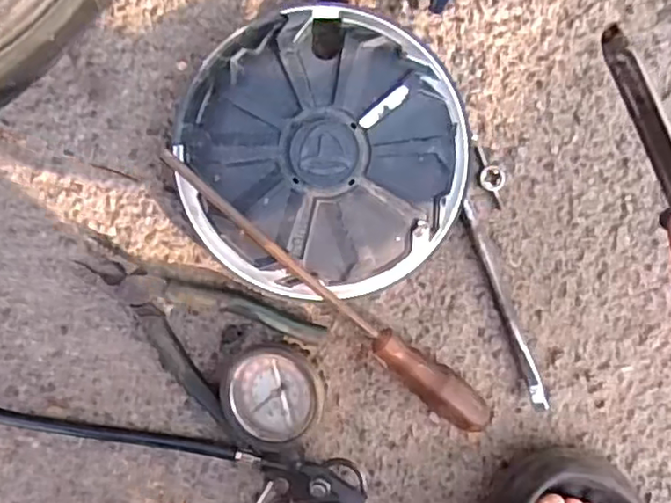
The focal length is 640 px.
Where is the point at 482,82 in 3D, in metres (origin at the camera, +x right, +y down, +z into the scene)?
(0.109, -0.127, 0.486)

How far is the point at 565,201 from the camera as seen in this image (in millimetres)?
495

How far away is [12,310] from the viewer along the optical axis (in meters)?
0.463

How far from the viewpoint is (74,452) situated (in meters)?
0.468

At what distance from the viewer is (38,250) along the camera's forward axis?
46.3cm

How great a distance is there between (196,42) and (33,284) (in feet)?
0.710

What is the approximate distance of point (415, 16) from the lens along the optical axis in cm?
48.1

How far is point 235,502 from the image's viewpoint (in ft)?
1.581

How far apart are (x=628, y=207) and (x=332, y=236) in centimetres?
22.9

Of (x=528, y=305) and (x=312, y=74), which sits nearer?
(x=312, y=74)

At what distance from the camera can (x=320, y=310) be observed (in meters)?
0.485

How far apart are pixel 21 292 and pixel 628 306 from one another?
456 mm

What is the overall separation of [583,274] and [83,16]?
0.396 m

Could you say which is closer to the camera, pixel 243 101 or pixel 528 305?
pixel 243 101

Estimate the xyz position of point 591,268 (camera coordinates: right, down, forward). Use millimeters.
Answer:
(192, 13, 497)

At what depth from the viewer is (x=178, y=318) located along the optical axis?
0.472 m

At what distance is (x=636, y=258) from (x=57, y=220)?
434mm

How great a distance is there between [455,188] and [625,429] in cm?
23.1

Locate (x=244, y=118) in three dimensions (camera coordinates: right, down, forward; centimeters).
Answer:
(-6.2, -9.1, 43.2)

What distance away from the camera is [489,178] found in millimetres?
488

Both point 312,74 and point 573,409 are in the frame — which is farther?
point 573,409
